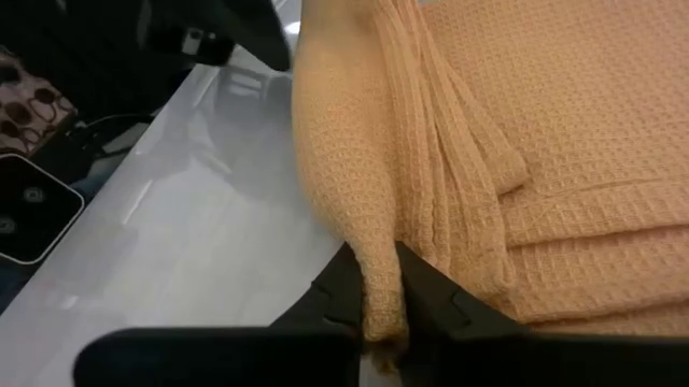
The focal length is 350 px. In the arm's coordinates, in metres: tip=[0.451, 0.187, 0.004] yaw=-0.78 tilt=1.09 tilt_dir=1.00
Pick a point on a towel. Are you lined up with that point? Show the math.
Towel: pixel (379, 270)
Where the gripper would land if lowered straight down: (379, 254)
Error right in the image ≈ 0.006 m
Error up in the image ≈ -0.016 m
Image right, in the arm's axes = (cos(yaw), sin(yaw)) = (cos(-0.78), sin(-0.78)) = (0.711, -0.703)
Image up, in the arm's axes = (-sin(yaw), cos(yaw)) = (0.703, 0.711)
Move = error right × image right + error up × image up = 0.006 × (0.711, -0.703) + (-0.016) × (0.703, 0.711) = (-0.007, -0.016) m
Goal = tip + move = (0.451, 0.187) + (-0.007, -0.016) = (0.444, 0.171) m
Length of the move = √((-0.007)² + (-0.016)²) = 0.017 m
Lined up (within 0.02 m)? 0.017 < 0.02, so yes
